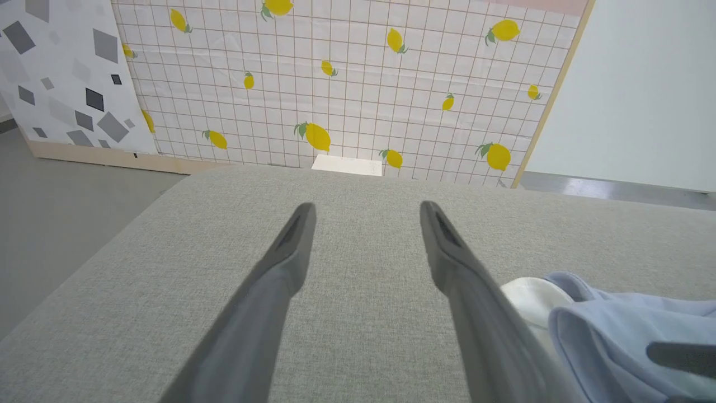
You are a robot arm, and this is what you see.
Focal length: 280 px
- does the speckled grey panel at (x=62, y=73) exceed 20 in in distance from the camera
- yes
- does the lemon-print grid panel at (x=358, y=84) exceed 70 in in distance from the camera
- no
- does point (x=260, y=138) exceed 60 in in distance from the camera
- no
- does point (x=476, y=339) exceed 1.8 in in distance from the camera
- yes
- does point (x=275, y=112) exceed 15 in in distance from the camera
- yes
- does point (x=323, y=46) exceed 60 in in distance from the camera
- no
